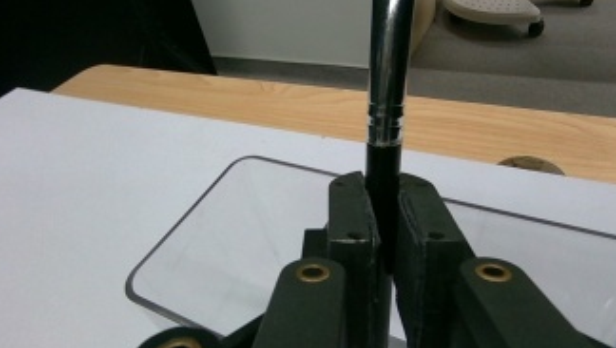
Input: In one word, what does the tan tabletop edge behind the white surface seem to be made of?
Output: wood
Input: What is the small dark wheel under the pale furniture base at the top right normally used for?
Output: rolling it across the floor
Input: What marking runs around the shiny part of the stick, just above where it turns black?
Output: ring-shaped grooves
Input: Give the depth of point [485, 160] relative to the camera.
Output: 29.1 cm
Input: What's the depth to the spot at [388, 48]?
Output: 8.2 cm
